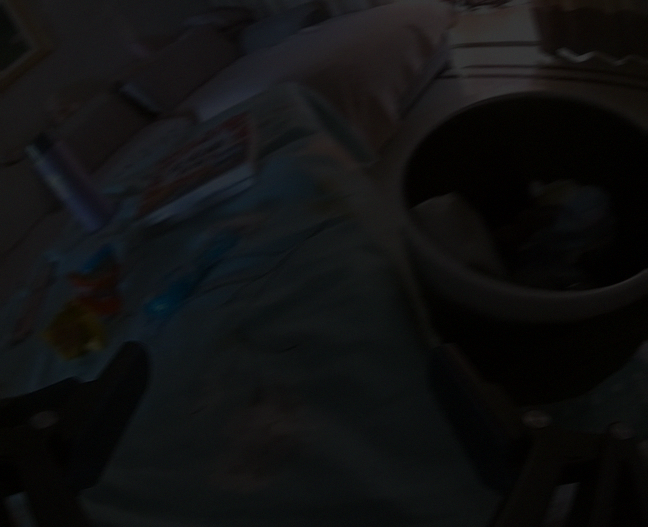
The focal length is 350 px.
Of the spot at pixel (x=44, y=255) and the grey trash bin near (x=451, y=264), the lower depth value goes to the grey trash bin near (x=451, y=264).
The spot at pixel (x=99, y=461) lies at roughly 6.7 cm from the camera.
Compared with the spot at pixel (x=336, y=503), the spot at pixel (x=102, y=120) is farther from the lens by 152.1 cm.
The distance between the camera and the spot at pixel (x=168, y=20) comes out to 196.4 cm.
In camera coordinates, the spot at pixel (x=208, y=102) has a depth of 148.9 cm.
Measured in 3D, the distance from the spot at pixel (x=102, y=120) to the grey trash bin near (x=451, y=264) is 217.3 cm.
